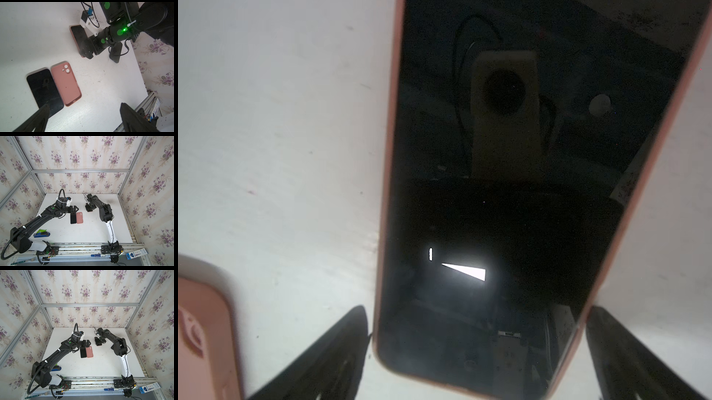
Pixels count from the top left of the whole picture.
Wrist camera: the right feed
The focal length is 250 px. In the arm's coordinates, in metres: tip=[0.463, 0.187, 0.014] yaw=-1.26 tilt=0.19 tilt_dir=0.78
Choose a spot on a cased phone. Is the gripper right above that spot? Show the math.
Cased phone: pixel (537, 150)
Going straight down, the gripper lands at: (474, 310)
Offset right in the image ≈ 0.021 m
Offset up in the image ≈ 0.062 m
Image right, in the arm's axes = (cos(yaw), sin(yaw)) = (cos(-1.26), sin(-1.26)) = (0.306, -0.952)
Image up, in the arm's axes = (-sin(yaw), cos(yaw)) = (0.952, 0.306)
Move = offset right · image right + offset up · image up = 0.021 · (0.306, -0.952) + 0.062 · (0.952, 0.306) = (0.065, -0.001) m
Target = tip + move = (0.463, 0.187) + (0.065, -0.001) = (0.528, 0.186) m
Distance to move = √(0.065² + (-0.001)²) = 0.065 m
Lined up (within 0.02 m)? 0.065 ≥ 0.02, so no
